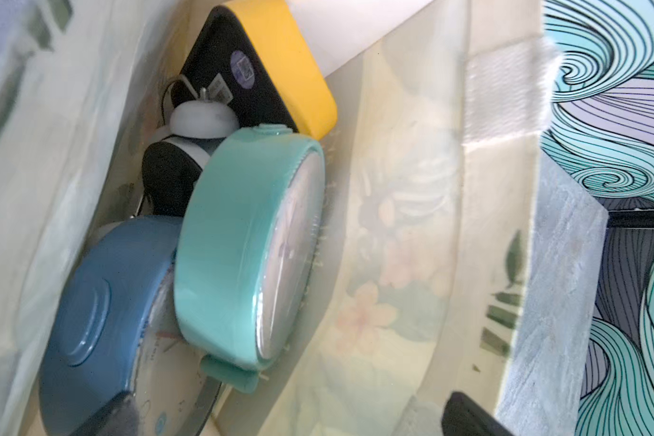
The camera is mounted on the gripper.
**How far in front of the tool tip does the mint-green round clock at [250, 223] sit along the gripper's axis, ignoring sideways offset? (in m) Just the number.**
0.057

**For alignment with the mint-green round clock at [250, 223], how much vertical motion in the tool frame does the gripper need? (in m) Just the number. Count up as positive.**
0.027

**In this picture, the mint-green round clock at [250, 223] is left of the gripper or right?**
left

